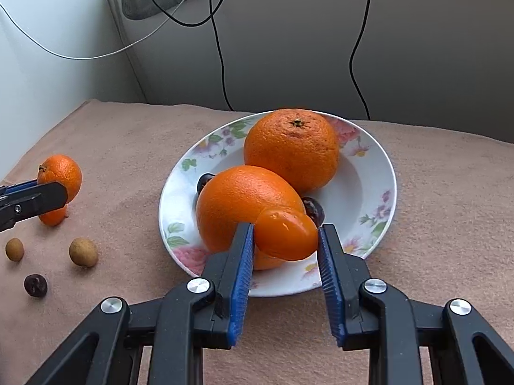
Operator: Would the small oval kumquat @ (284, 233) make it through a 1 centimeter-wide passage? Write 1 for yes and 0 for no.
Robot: 0
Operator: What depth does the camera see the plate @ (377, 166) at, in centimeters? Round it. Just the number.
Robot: 21
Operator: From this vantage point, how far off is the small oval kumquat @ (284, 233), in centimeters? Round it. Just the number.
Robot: 11
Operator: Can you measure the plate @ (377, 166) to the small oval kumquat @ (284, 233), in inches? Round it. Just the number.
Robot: 5
